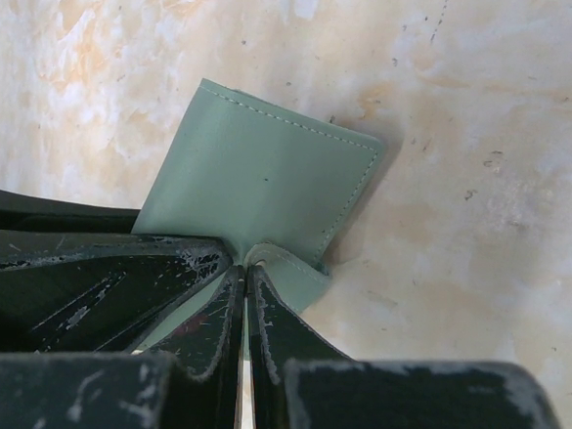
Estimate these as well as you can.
Query: How much depth separates point <101, 370> from point <225, 91>?
Result: Around 9.6 centimetres.
Query: depth of point <206, 359>
Result: Around 7.2 centimetres.
Query: What is the direct line distance between point <241, 186> and point <225, 91>?
Result: Around 3.1 centimetres.
Query: Distance of point <548, 328> from the lens?
Result: Around 13.1 centimetres.
Query: Where along the depth axis is point <226, 123>, counting from the camera?
Result: Around 13.1 centimetres.
Query: Estimate the camera's range to point <375, 93>.
Result: Around 16.2 centimetres.
Query: how about point <241, 186>, is it farther than 20 centimetres from the camera
Return a boolean.
Result: False
